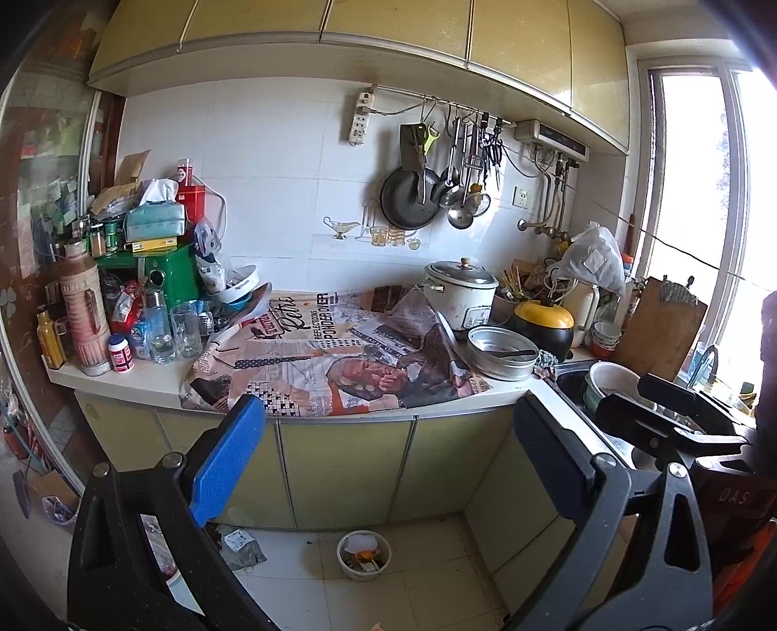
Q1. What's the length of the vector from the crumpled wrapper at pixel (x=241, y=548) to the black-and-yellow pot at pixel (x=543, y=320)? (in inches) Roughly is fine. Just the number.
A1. 54

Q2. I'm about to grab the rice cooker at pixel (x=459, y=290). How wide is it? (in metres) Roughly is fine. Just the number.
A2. 0.23

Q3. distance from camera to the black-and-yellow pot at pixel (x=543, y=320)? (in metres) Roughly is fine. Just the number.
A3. 0.90

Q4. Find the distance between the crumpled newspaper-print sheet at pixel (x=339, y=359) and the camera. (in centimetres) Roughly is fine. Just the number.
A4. 79

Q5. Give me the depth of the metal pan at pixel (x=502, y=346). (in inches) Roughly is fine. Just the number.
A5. 37

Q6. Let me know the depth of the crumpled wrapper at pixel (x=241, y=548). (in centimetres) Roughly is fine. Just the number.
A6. 74

